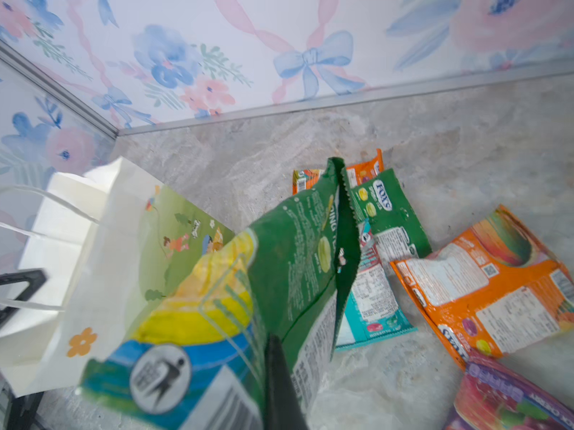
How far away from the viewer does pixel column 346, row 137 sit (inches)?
18.4
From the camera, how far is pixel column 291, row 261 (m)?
0.097
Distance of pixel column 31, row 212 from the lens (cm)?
55.0
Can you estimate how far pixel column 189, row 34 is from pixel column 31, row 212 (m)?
0.609
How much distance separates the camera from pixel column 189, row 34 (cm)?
43.3
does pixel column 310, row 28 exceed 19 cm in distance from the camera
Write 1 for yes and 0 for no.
1
